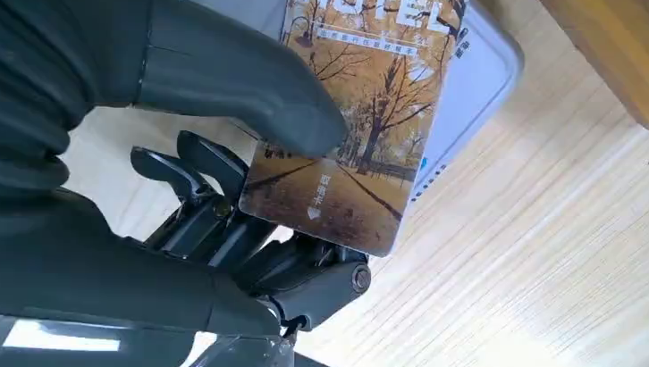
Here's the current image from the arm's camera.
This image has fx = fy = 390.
<question>How far does the surface at (605,329) lie from the point of view of this shot? Measure in cm. A rough figure will do.</question>
<answer>Roughly 25cm from the viewpoint.</answer>
<question>Is the surface at (595,220) farther from the camera than the surface at (420,357), or is it the other way around?</question>
<answer>The surface at (420,357) is farther.</answer>
<question>How far is the surface at (564,348) from me, looking through this camera? Measure in cm. A rough figure will do.</question>
<answer>25cm from the camera.</answer>
<question>Which one is more in the foreground, the surface at (376,352) or the surface at (633,366)?</question>
<answer>Should be the surface at (376,352).</answer>
<question>If I drew a straight line from the surface at (605,329) to the surface at (564,348), how long would it be? Measure in cm. A rough figure will do.</question>
<answer>That's roughly 3cm.</answer>
